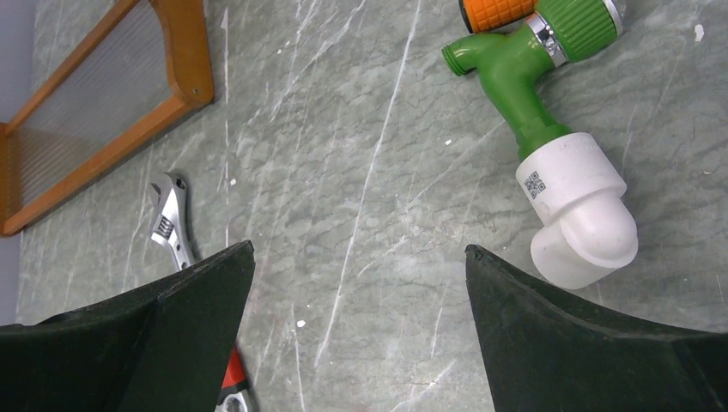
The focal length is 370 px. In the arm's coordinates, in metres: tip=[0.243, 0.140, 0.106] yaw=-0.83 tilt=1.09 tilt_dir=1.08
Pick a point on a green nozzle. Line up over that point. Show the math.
Green nozzle: at (572, 27)
Going straight down, the gripper lands at: (446, 251)
Gap right in the image ≈ 0.078 m
Gap up in the image ≈ 0.103 m
Image right, in the arm's axes = (cos(yaw), sin(yaw)) = (cos(-0.83), sin(-0.83)) = (0.675, -0.738)
Image up, in the arm's axes = (-sin(yaw), cos(yaw)) = (0.738, 0.675)
Move = gap right × image right + gap up × image up = 0.078 × (0.675, -0.738) + 0.103 × (0.738, 0.675) = (0.129, 0.012) m
Target = tip + move = (0.243, 0.140) + (0.129, 0.012) = (0.372, 0.152) m
Length of the move = √(0.129² + 0.012²) = 0.130 m
Lined up already (within 0.02 m)? 0.130 ≥ 0.02, so no
